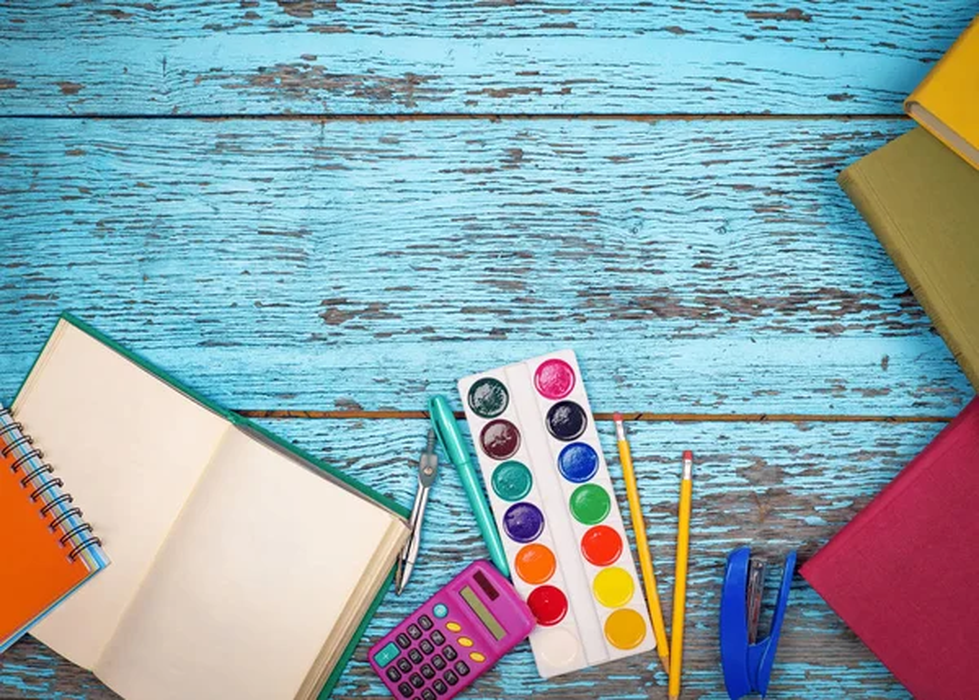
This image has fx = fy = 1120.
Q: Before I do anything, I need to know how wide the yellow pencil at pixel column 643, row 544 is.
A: 0.6 cm.
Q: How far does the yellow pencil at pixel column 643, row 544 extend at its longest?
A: 16.2 cm.
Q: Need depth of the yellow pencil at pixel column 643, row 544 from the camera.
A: 69.2 cm.
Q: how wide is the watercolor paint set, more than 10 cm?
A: Nope.
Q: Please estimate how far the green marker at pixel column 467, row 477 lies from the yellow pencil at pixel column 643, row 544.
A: 11.6 cm.
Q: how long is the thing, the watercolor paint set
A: 19.1 cm.
